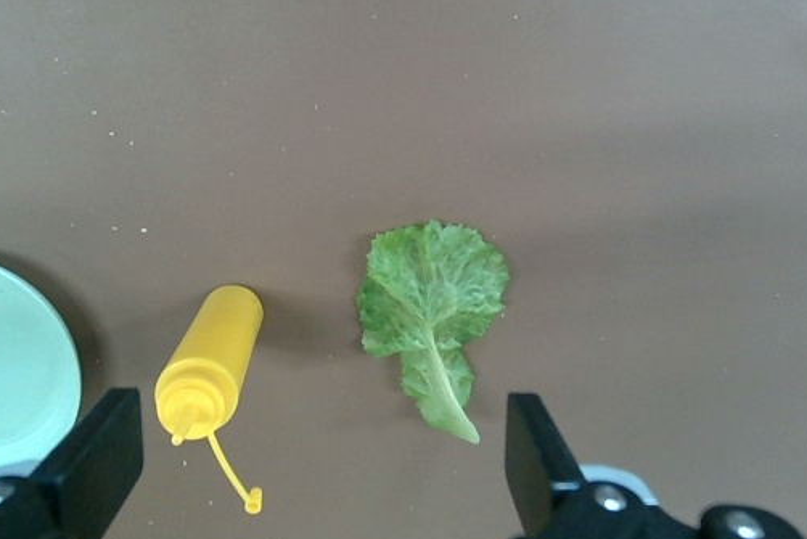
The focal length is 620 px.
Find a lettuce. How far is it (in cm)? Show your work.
Pixel: (428, 298)
Endpoints: (412, 396), (445, 225)
Size in the image = sqrt((445 - 412)^2 + (396 - 225)^2) = 174 px
Real size ≈ 13.7 cm
Distance from the camera = focal length * real size / size in the image = 620 * 13.7 / 174 = 48.8 cm
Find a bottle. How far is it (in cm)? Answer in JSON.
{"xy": [200, 382], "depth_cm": 34.5}
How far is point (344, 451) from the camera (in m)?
0.516
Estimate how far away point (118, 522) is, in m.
0.526
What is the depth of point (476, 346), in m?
0.502
